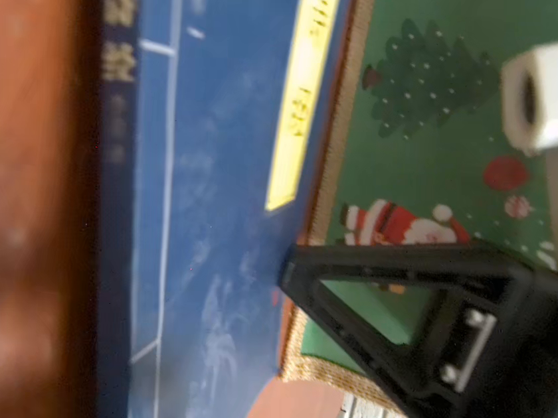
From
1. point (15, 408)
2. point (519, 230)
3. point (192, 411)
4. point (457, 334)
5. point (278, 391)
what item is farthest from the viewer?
point (278, 391)

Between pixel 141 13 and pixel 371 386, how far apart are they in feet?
0.765

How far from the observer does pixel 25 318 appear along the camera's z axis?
6.9 cm

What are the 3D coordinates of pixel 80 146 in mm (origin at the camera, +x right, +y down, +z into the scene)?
(-35, -10, 74)

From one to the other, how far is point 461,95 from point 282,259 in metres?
0.112

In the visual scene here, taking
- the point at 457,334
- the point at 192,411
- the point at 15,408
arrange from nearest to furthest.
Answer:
the point at 15,408 → the point at 192,411 → the point at 457,334

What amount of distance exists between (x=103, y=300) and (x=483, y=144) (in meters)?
0.201

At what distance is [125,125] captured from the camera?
72 millimetres

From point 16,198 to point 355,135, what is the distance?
0.203 m

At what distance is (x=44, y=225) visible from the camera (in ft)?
0.227

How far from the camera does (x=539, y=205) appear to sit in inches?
8.93

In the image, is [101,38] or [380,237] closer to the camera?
[101,38]

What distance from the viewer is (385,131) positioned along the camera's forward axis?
0.798 feet

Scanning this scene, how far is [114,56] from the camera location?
0.224 ft

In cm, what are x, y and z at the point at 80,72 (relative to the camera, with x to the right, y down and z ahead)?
(-3.4, -2.2, 7.0)

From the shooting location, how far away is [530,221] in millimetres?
228

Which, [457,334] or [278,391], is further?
[278,391]

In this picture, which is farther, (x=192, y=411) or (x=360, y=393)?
(x=360, y=393)

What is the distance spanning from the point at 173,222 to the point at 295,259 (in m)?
0.117

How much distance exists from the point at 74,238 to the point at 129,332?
0.020 meters

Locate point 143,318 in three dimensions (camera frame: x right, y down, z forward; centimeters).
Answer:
(-2.8, 2.1, 8.6)

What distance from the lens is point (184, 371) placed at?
4.57 inches

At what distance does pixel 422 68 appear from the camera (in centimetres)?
23.7
